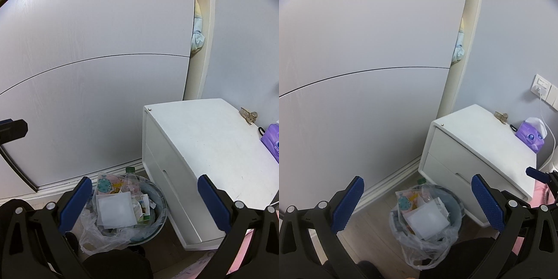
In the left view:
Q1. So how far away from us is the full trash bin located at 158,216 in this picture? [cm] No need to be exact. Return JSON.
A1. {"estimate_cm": 36}

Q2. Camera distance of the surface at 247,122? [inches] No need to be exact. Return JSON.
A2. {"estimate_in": 12}

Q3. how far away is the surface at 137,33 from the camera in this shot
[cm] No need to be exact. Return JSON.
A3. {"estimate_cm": 32}

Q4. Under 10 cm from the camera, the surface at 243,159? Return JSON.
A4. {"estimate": false}

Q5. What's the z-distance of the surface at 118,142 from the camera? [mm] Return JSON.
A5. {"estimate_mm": 601}

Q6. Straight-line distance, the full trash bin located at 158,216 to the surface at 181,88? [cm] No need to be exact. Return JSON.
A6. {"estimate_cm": 52}

